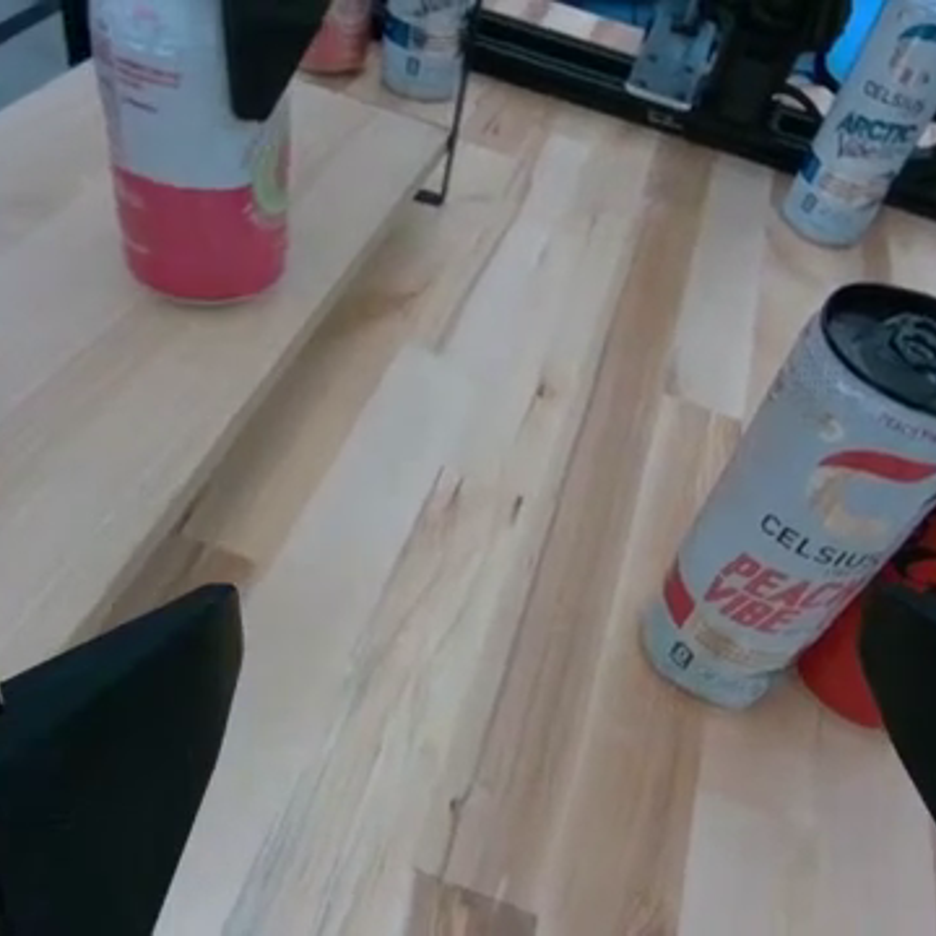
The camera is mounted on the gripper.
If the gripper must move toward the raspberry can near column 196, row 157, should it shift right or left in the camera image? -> Left
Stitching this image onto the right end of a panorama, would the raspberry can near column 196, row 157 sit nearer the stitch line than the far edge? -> Yes
